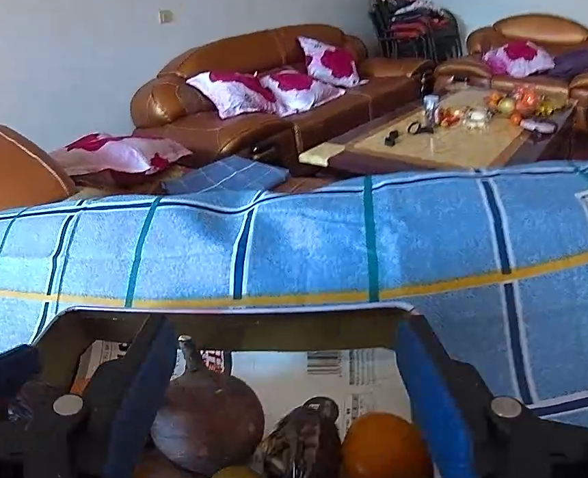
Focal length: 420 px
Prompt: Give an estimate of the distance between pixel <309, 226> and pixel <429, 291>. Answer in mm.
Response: ~83 mm

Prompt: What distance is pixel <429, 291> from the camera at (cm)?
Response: 22.5 cm, roughly.

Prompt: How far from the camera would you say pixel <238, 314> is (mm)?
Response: That's 205 mm.

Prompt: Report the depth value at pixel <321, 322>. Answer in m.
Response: About 0.204 m from the camera.

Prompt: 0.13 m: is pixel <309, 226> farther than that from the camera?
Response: yes

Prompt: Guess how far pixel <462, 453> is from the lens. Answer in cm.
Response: Approximately 6.8 cm.

